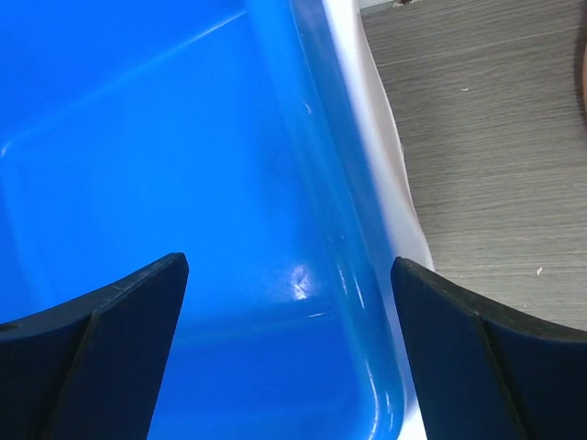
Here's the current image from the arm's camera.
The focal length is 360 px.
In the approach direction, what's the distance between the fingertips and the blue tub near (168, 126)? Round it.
roughly 7 inches
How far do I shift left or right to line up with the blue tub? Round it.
4 inches left
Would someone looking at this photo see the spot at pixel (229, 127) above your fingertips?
yes
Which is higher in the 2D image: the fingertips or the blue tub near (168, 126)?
the blue tub near (168, 126)
